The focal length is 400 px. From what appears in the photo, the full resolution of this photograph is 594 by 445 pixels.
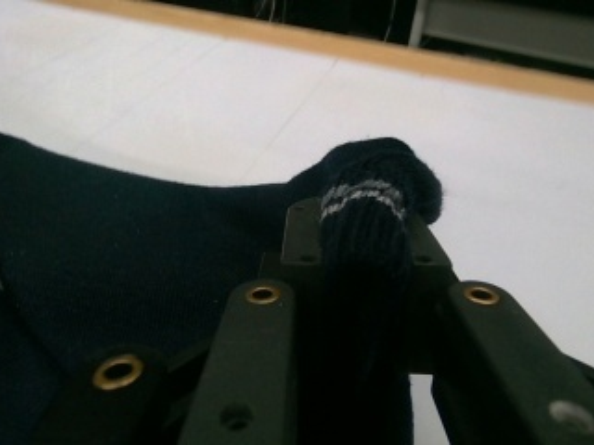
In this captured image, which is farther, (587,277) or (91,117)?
(91,117)

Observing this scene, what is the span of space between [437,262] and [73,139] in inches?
10.82

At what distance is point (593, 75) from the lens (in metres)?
1.413

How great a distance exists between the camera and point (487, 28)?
4.667 feet

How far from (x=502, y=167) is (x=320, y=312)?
234 millimetres

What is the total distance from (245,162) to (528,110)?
229 millimetres

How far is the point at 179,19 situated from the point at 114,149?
0.296m

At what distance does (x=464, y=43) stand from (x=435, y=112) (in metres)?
1.461

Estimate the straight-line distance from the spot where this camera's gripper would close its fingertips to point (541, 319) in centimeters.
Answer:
13.3

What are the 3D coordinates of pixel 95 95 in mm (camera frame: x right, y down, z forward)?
(-159, -101, 326)

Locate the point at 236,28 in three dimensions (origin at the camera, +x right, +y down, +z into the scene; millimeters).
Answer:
(-70, -228, 475)

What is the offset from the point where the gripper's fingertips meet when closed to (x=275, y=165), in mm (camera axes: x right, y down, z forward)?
(-28, -43, 153)

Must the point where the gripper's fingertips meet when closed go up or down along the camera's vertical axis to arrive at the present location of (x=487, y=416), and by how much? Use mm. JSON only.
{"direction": "down", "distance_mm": 21}

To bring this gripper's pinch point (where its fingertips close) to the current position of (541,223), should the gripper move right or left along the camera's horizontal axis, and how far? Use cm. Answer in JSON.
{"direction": "right", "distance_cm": 12.9}

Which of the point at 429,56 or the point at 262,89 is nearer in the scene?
the point at 262,89

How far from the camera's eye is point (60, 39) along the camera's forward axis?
40.1 centimetres

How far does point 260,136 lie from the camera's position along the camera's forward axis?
28.8cm

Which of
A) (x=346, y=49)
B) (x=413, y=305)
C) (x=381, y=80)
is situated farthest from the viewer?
(x=346, y=49)

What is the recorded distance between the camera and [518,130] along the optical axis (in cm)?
29.5

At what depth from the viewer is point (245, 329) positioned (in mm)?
65

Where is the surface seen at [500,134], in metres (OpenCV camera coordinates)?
(0.151, -0.066, 0.291)

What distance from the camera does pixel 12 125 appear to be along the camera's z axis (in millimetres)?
290

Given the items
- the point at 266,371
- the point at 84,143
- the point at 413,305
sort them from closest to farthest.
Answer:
1. the point at 266,371
2. the point at 413,305
3. the point at 84,143

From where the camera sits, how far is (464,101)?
1.066 ft

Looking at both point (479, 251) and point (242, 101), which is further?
point (242, 101)

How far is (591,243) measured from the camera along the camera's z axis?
21.8 cm

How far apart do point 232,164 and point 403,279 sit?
0.205 m
